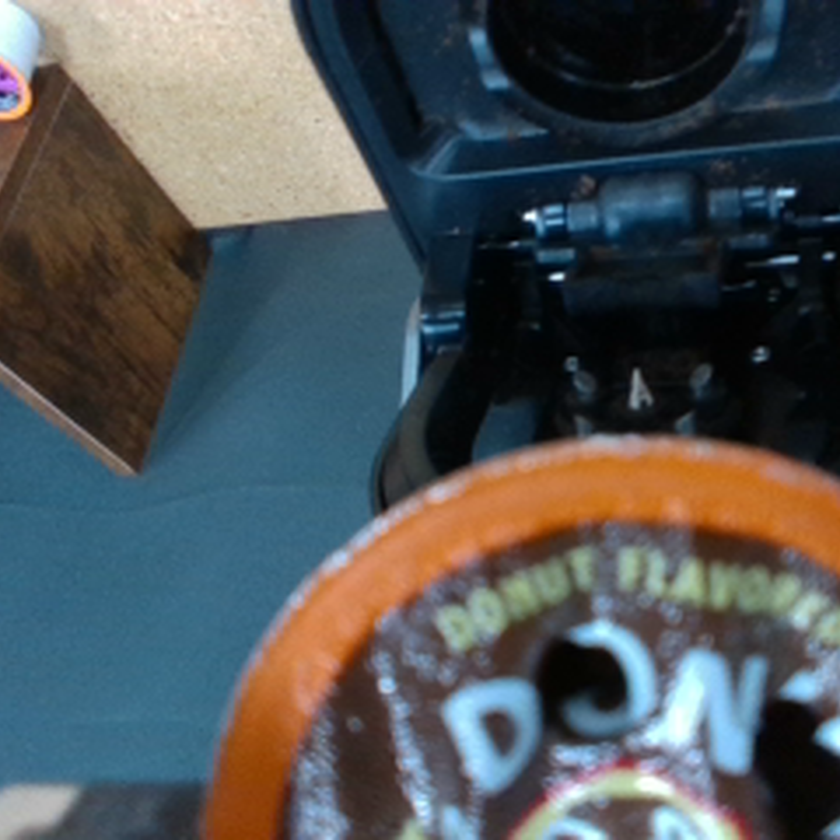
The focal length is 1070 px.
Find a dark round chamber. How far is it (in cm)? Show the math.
Pixel: (596, 61)
Edge pixels: (502, 61), (736, 61)
Size in the image = 736 - 502 = 234 px
True size ≈ 4.5 cm
Distance from the camera = focal length · true size / size in the image = 1070 · 4.5 / 234 = 20.6 cm
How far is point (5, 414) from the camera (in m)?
0.664
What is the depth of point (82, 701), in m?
0.536
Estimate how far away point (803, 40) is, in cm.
20.2
